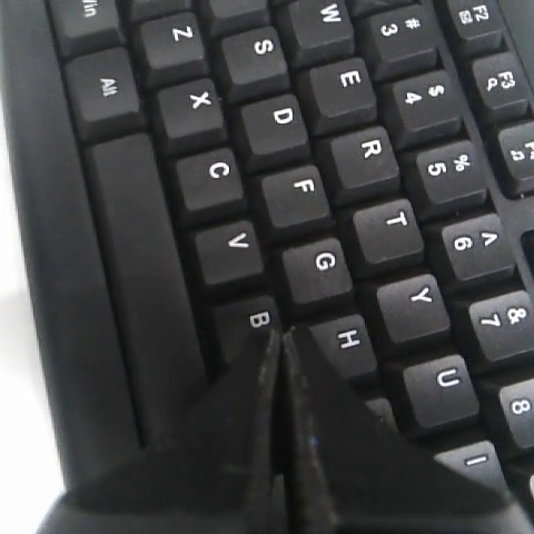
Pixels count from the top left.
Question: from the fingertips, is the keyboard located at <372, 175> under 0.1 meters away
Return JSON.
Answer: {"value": true}

